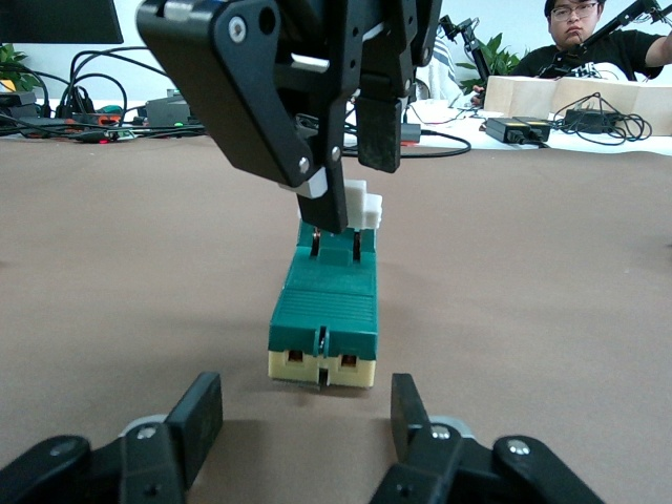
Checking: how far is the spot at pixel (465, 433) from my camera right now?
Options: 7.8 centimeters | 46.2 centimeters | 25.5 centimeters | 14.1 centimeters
14.1 centimeters

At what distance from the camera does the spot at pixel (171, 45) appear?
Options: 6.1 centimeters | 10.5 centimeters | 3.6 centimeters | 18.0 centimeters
10.5 centimeters

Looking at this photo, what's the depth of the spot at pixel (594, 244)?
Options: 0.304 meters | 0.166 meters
0.304 meters

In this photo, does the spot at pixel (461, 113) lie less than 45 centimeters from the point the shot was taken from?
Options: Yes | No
No

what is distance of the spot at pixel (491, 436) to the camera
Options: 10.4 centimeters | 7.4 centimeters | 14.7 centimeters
14.7 centimeters

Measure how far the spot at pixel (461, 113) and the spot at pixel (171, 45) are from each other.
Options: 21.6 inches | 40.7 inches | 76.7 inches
40.7 inches

